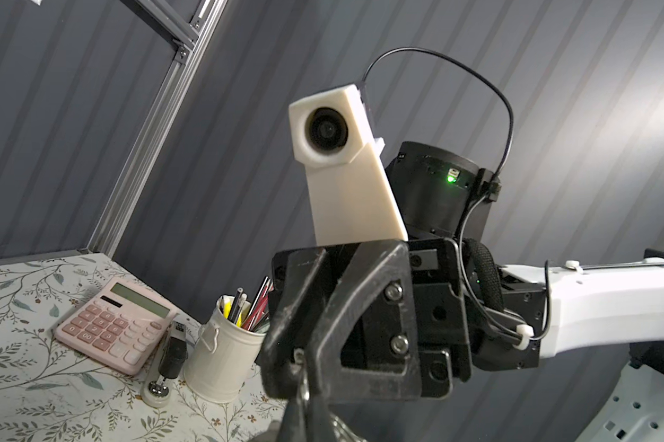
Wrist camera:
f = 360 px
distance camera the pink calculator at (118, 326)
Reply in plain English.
The camera sees the pink calculator at (118, 326) at a depth of 20.6 inches.
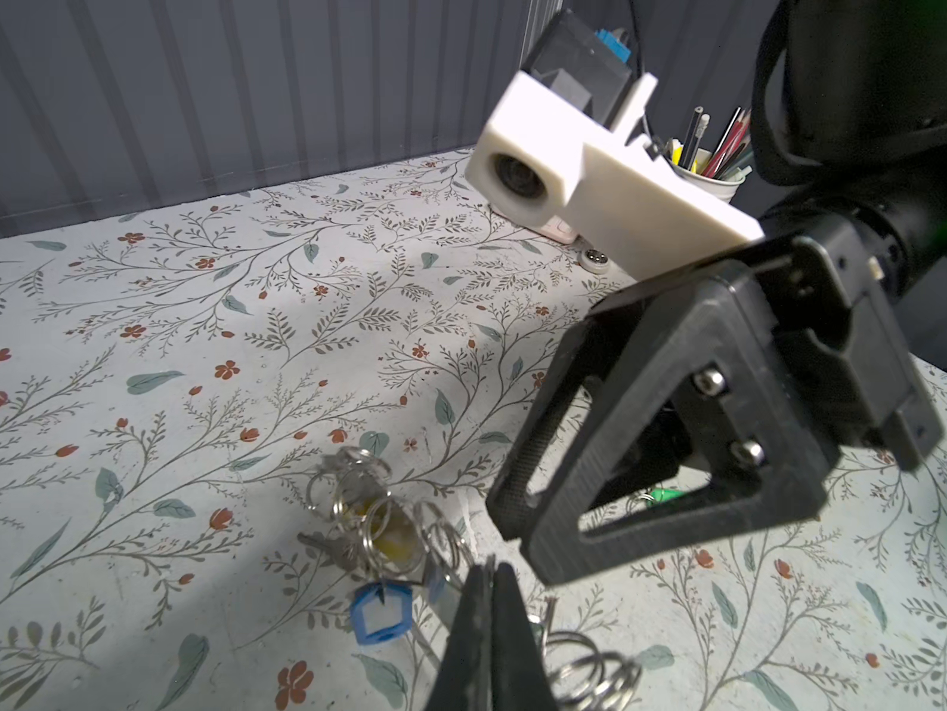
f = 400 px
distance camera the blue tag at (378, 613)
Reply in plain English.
The camera sees the blue tag at (378, 613) at a depth of 8.2 inches.
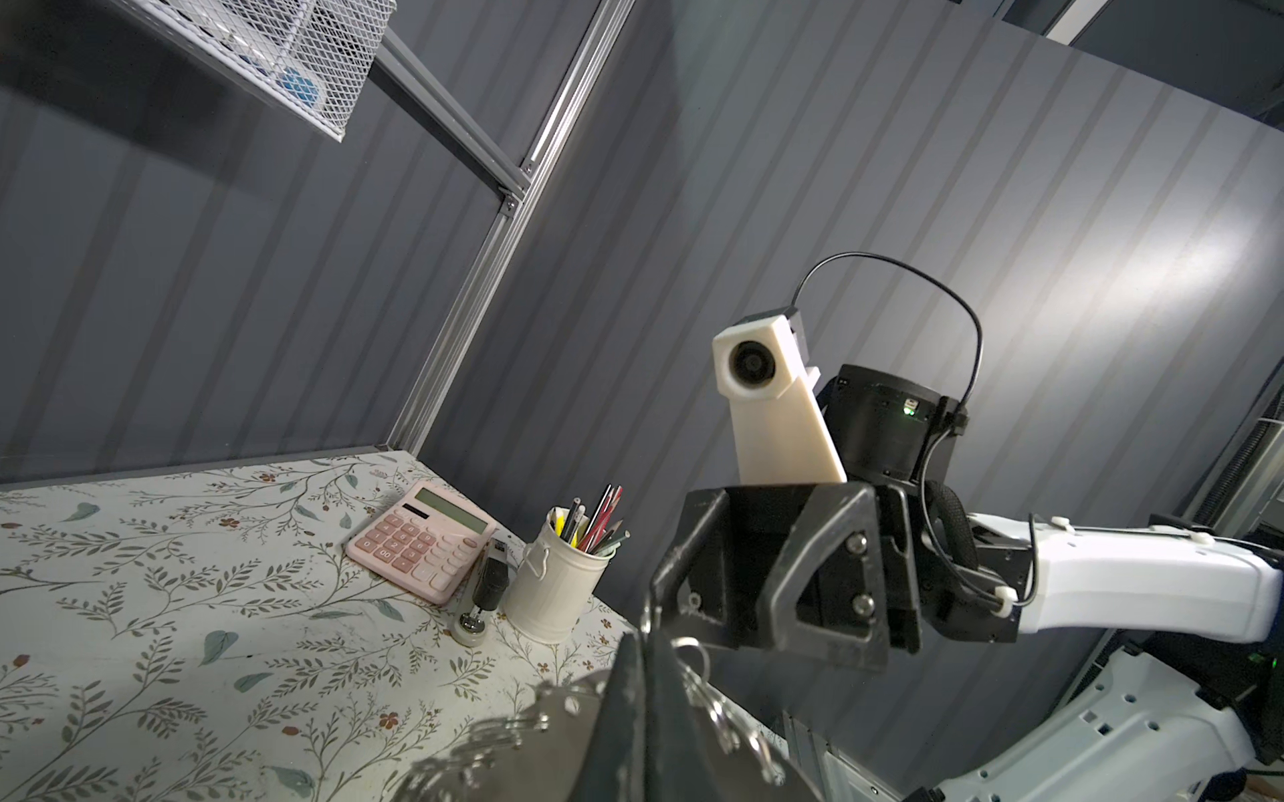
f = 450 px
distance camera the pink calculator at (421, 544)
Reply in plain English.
The camera sees the pink calculator at (421, 544) at a depth of 20.6 inches.
